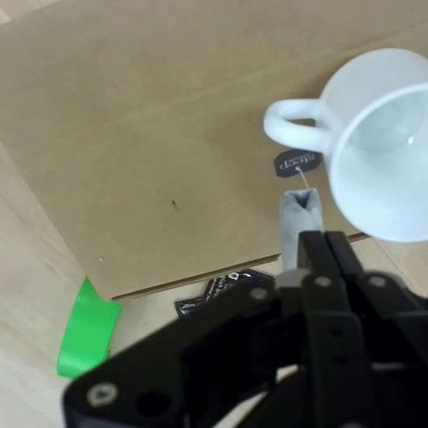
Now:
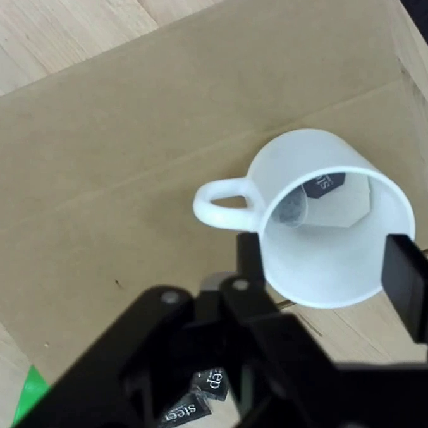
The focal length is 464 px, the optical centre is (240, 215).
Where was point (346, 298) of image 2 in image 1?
[420, 234]
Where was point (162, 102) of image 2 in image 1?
[236, 10]
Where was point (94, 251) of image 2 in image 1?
[154, 169]
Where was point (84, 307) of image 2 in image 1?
[140, 225]
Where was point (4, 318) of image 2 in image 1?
[63, 229]
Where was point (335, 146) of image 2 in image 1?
[427, 66]
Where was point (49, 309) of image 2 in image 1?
[106, 224]
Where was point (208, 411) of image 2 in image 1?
hidden
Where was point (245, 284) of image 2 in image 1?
on the gripper
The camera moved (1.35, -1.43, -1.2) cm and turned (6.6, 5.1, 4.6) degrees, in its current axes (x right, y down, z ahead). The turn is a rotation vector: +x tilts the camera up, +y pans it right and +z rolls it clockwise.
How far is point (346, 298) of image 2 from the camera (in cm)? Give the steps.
Same point in image 1: (420, 234)
Lens distortion: small
With the camera's turn undone = (420, 234) rotated by (-6.6, -5.1, -4.6) degrees = (378, 274)
Shift in x = 378 − 346 = 32 px
Pixels from centre = 378 − 240 = 138 px
Depth = (focal length × move right − pixels from centre × move ahead) / shift = (464 × 1.35 − 138 × (-1.2)) / 32 = (626.4 − (-165.6)) / 32 = 792 / 32 = 24.8 cm
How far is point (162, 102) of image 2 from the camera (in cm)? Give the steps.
Same point in image 1: (236, 10)
Lens distortion: small
With the camera's turn undone = (236, 10) rotated by (-6.6, -5.1, -4.6) degrees = (182, 73)
Shift in y = 73 − 102 = -29 px
Pixels from centre = 73 − 215 = -142 px
Depth = (focal length × move down − pixels from centre × move ahead) / shift = (464 × (-1.43) − (-142) × (-1.2)) / (-29) = (-663.52 − 170.4) / (-29) = -833.92 / (-29) = 28.8 cm
